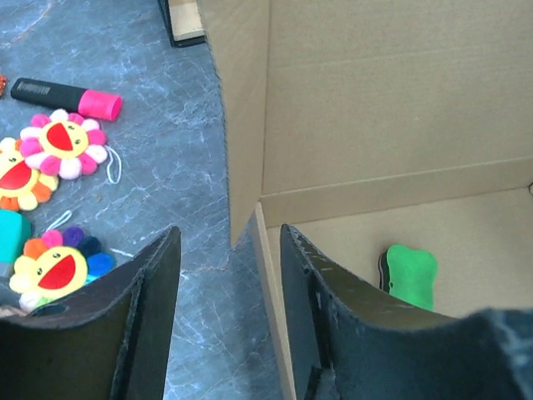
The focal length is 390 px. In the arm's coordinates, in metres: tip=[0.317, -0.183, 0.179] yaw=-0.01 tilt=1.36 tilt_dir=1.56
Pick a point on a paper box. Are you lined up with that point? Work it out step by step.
Paper box: at (382, 72)
Spot straight below the gripper: (229, 313)
Error right in the image ≈ 0.080 m
Error up in the image ≈ 0.096 m
Image right, in the arm's axes = (cos(yaw), sin(yaw)) = (cos(-0.01), sin(-0.01)) = (1.000, -0.010)
Image up, in the arm's axes = (-sin(yaw), cos(yaw)) = (0.010, 1.000)
Move = error right * image right + error up * image up = 0.080 * (1.000, -0.010) + 0.096 * (0.010, 1.000) = (0.081, 0.095) m
New position = tip + move = (0.317, -0.183) + (0.081, 0.095) = (0.398, -0.088) m
Distance to move = sqrt(0.081^2 + 0.095^2) = 0.125 m
Lined up (within 0.02 m)? 0.125 >= 0.02, so no
